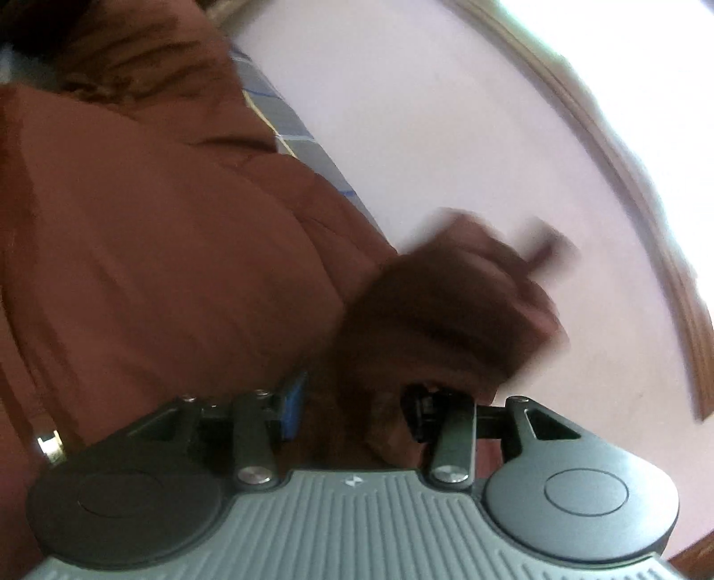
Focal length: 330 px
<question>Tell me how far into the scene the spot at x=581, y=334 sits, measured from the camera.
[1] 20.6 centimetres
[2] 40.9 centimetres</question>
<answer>[2]</answer>
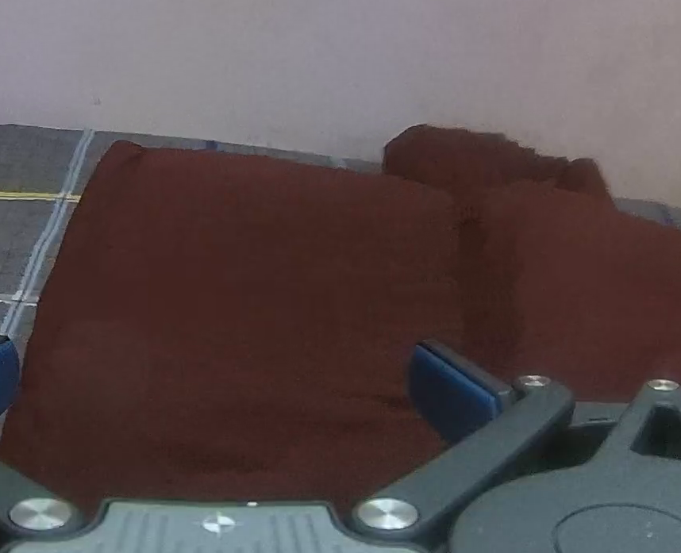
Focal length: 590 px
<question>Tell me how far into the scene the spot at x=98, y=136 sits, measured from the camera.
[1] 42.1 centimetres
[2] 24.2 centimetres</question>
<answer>[1]</answer>
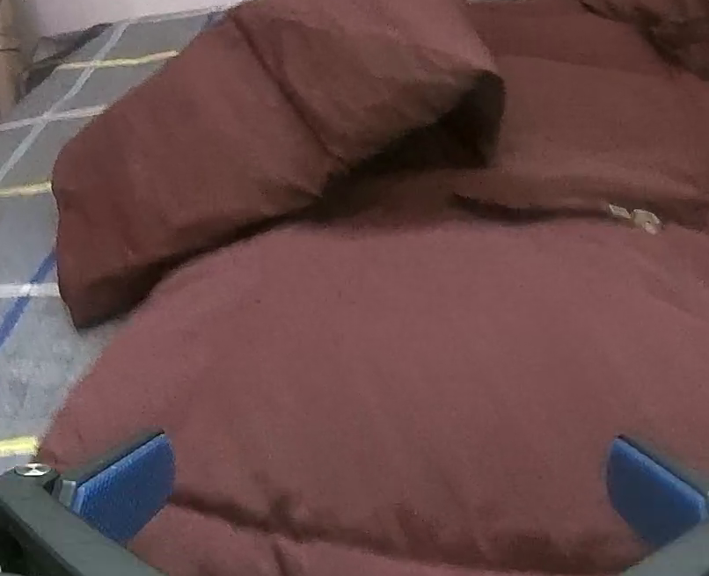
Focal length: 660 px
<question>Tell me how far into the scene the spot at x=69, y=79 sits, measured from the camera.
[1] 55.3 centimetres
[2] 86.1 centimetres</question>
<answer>[1]</answer>
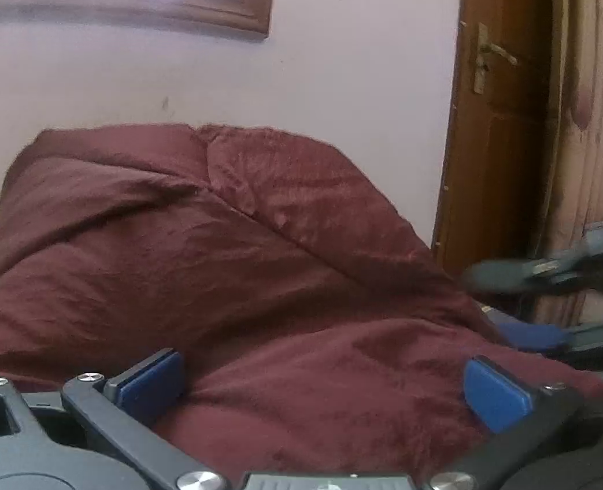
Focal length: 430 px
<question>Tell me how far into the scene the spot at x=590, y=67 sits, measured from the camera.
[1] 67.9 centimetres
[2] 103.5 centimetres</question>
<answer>[2]</answer>
